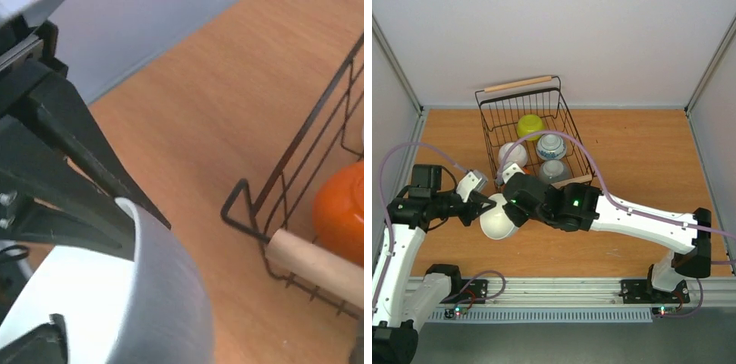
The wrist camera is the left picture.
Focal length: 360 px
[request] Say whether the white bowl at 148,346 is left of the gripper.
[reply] Yep.
